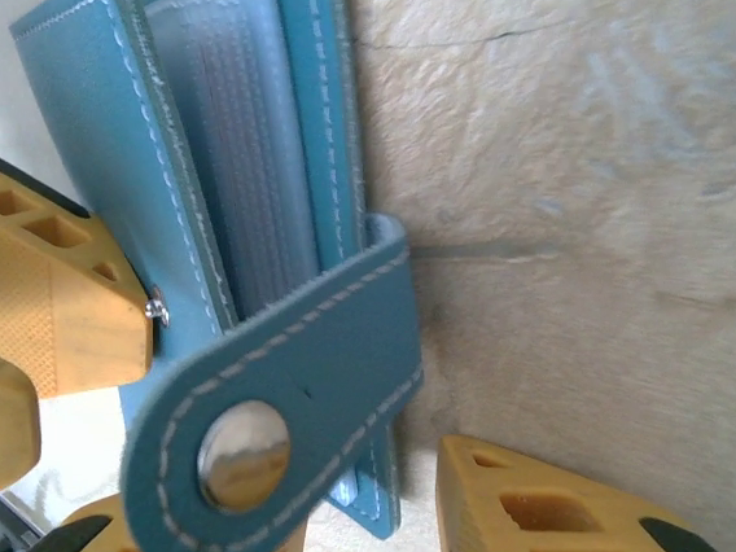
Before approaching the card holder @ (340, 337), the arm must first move 4 mm left and 37 mm up.
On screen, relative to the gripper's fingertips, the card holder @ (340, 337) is higher.
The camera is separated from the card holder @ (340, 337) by 64 mm.
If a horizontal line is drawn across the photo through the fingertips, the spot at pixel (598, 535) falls below it.
